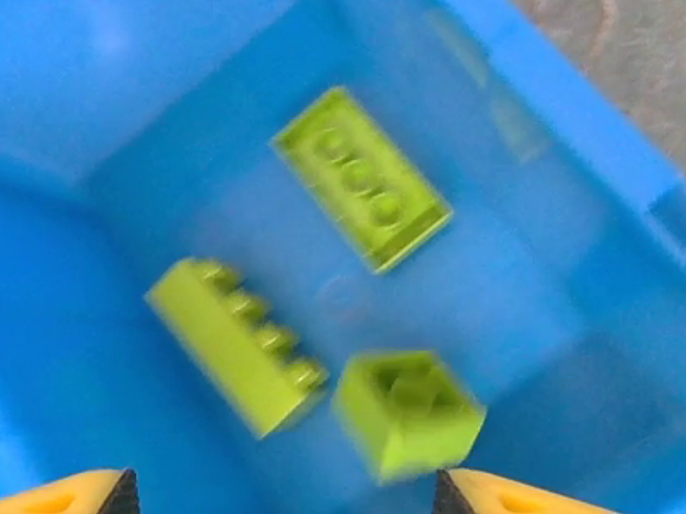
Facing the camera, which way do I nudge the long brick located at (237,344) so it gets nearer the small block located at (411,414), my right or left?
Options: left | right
left
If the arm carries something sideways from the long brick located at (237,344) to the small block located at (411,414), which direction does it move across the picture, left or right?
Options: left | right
right
